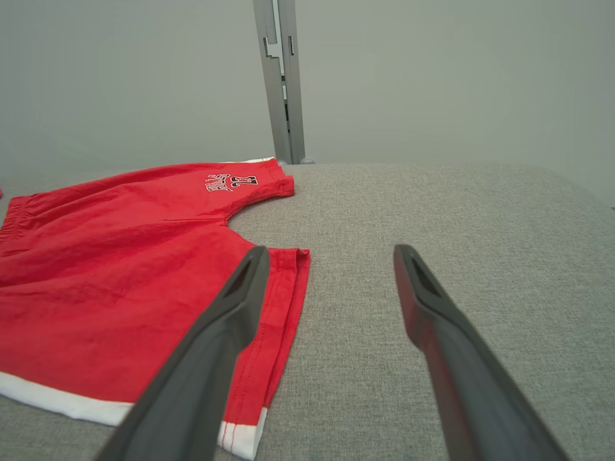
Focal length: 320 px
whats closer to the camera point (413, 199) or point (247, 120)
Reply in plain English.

In the depth comparison of point (413, 199) and point (247, 120), the closer one is point (413, 199).

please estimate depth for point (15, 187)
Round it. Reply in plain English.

Point (15, 187) is at a depth of 40 cm.

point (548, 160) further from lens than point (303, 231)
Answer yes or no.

Yes.

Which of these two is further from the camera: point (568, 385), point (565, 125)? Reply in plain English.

Ranking point (568, 385) and point (565, 125) by depth, the farther comes out as point (565, 125).

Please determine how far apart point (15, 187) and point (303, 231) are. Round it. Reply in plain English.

The 3D distance between point (15, 187) and point (303, 231) comes to 39 cm.

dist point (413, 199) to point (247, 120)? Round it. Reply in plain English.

A straight line from point (413, 199) to point (247, 120) would be 43 cm long.

